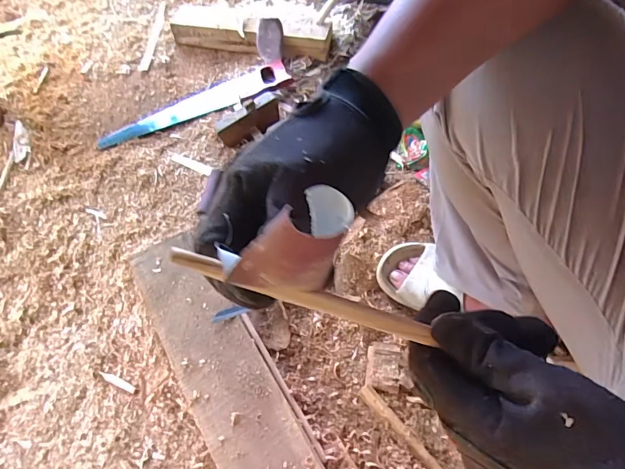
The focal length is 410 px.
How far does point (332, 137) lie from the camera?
0.787 ft

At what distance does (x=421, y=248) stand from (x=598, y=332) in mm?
344

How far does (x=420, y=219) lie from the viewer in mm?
758

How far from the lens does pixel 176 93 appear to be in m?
0.993

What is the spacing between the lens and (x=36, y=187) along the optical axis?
2.856 ft

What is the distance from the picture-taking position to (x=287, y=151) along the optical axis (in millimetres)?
234

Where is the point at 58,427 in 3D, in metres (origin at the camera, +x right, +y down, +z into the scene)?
(-0.410, 0.312, 0.659)

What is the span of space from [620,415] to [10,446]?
0.809m

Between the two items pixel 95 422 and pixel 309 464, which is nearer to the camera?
pixel 309 464

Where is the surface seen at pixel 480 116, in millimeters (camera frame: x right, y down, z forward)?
(146, -102, 355)

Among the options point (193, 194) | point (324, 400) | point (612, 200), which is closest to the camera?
point (612, 200)

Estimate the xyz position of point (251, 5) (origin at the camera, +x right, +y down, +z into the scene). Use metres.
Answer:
(-0.171, -0.646, 1.149)

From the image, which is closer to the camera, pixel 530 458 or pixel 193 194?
pixel 530 458

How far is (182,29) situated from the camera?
3.522ft

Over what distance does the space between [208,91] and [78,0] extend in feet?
2.187

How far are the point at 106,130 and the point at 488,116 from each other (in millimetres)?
876

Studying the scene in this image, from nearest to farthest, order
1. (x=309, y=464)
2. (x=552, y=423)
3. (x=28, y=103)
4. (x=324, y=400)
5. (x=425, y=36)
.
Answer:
(x=552, y=423) < (x=425, y=36) < (x=309, y=464) < (x=324, y=400) < (x=28, y=103)

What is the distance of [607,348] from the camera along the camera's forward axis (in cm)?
38.8

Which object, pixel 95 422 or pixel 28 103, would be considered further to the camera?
pixel 28 103

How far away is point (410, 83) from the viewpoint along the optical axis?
0.281m

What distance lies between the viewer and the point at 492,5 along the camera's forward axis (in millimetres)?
311

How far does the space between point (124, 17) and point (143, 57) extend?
0.778 feet

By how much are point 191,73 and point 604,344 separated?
3.297 feet
